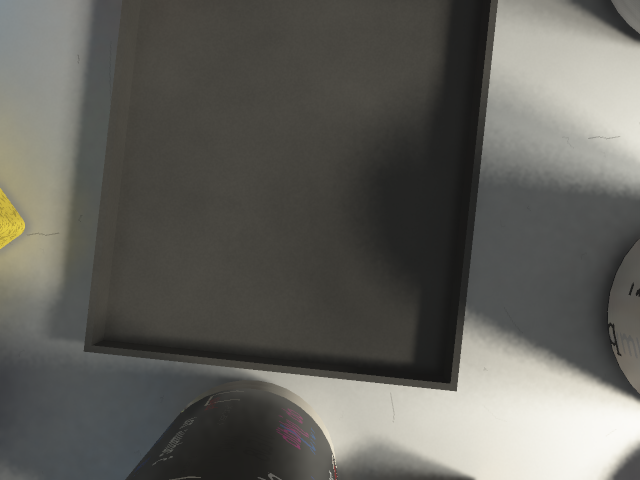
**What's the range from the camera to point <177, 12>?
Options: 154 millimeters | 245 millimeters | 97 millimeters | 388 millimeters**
245 millimeters

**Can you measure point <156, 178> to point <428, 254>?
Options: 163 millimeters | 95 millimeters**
95 millimeters

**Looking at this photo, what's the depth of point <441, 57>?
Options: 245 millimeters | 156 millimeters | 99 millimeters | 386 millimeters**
245 millimeters

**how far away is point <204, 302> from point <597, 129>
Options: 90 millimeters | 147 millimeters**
147 millimeters

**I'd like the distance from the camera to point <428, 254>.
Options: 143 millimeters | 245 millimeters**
245 millimeters

